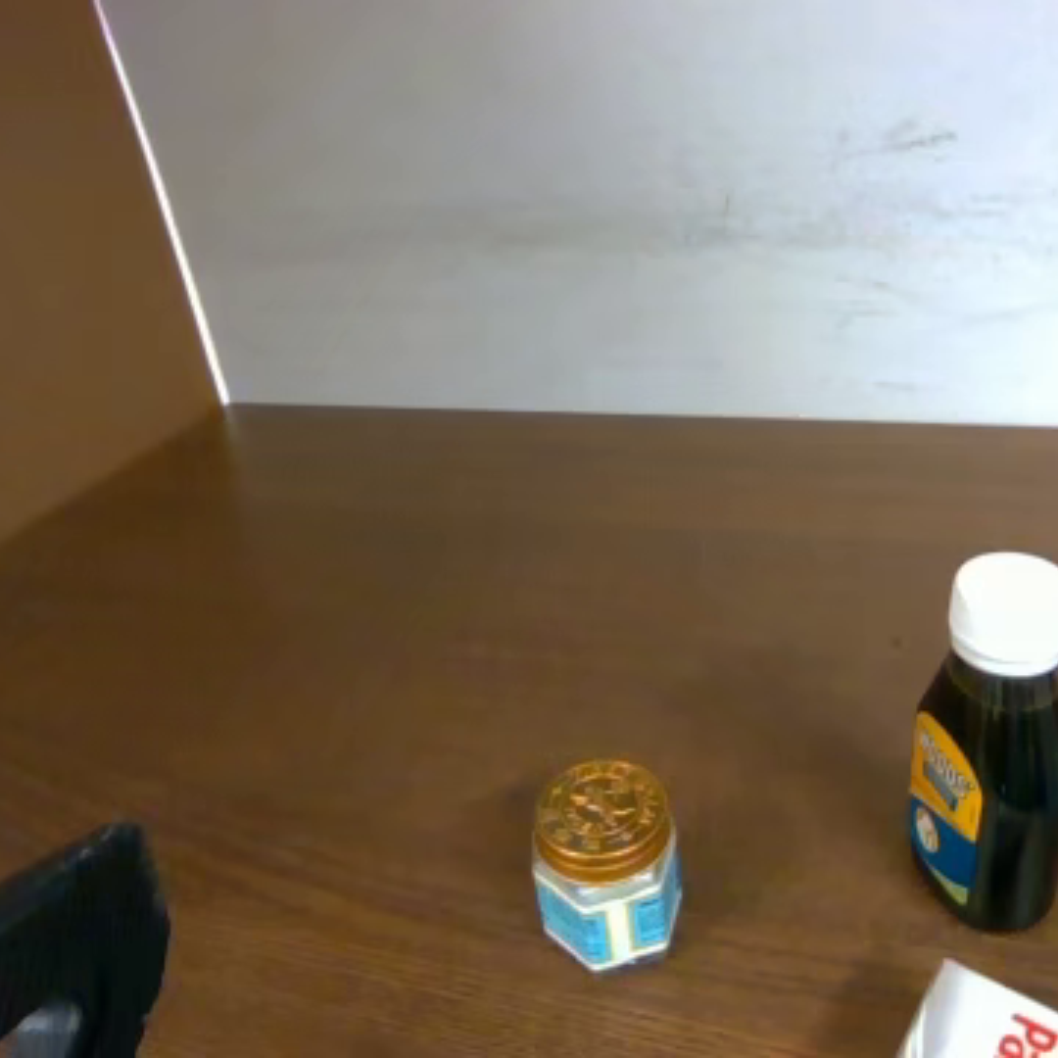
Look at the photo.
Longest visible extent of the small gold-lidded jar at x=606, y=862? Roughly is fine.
close to 6 cm
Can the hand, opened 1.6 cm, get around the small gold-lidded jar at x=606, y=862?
No
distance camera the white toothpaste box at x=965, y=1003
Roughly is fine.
Approximately 24 cm.
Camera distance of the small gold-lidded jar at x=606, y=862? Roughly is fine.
Looks like 26 cm.
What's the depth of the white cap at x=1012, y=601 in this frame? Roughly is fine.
That's 25 cm.
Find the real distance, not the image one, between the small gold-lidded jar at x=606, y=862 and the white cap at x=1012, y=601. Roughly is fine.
Around 13 cm, point to point.
